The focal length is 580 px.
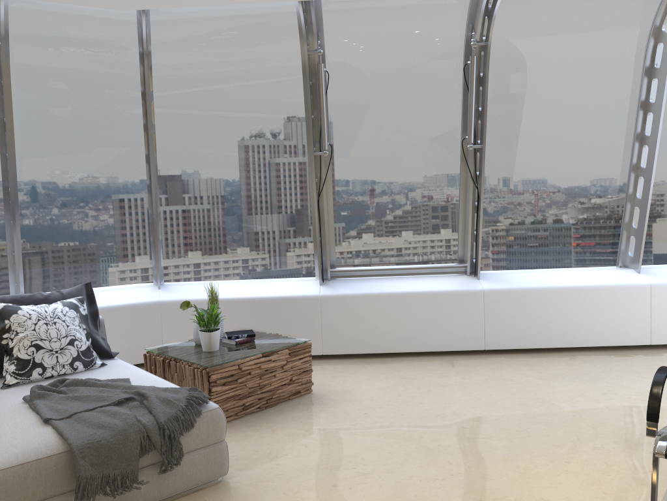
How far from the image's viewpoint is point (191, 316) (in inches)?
218

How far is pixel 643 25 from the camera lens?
198 inches

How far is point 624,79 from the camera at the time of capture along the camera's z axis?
5.24m

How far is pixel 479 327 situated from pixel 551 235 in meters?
1.24

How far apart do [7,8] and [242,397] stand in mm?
3482

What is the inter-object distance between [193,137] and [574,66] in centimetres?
357

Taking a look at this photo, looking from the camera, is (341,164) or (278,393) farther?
(341,164)

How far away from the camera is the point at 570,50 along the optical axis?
16.9ft

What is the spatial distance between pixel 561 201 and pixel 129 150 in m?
4.20

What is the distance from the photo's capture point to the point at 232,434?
3770mm

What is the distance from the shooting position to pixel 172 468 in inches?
114

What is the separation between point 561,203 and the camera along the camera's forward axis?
5.66 metres

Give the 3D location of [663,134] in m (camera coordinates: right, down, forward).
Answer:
(3.09, -1.08, 5.41)

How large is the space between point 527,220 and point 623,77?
1.54m

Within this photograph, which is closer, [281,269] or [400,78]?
[400,78]

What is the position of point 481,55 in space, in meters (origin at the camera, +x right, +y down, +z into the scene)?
(1.31, -1.73, 5.12)

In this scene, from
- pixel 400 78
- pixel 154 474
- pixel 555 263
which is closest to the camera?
pixel 154 474

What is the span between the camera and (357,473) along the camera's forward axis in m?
3.15

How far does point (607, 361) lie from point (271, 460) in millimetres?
3290

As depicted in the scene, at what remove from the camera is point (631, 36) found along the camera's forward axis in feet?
16.7

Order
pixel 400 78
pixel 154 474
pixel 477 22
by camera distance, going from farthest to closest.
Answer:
pixel 400 78, pixel 477 22, pixel 154 474

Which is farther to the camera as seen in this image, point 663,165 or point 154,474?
point 663,165

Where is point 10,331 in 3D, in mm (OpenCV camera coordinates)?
(-2007, 504, 3592)
